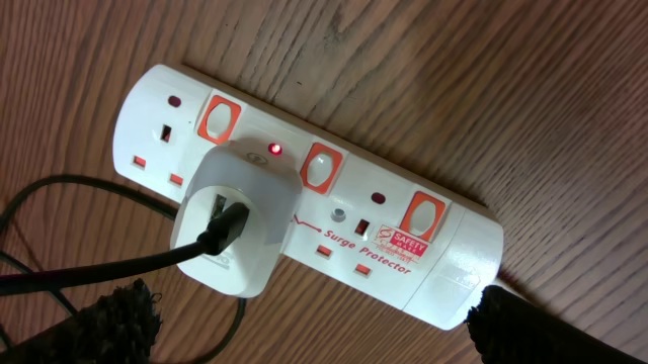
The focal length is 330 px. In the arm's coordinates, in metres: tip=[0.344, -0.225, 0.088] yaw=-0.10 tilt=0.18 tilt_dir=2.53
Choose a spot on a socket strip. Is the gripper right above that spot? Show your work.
Socket strip: pixel (388, 233)
Spot straight below the gripper: (343, 207)
Error right in the image ≈ 0.022 m
Error up in the image ≈ -0.011 m
Image right, in the arm's axes = (cos(yaw), sin(yaw)) = (cos(-0.10), sin(-0.10)) = (0.995, -0.100)
Image up, in the arm's axes = (-sin(yaw), cos(yaw)) = (0.100, 0.995)
Move = error right · image right + error up · image up = 0.022 · (0.995, -0.100) + (-0.011) · (0.100, 0.995) = (0.021, -0.013) m
Target = tip + move = (0.344, -0.225) + (0.021, -0.013) = (0.365, -0.238) m
Length of the move = √(0.021² + (-0.013)²) = 0.025 m
Lined up (within 0.02 m)? 0.025 ≥ 0.02, so no
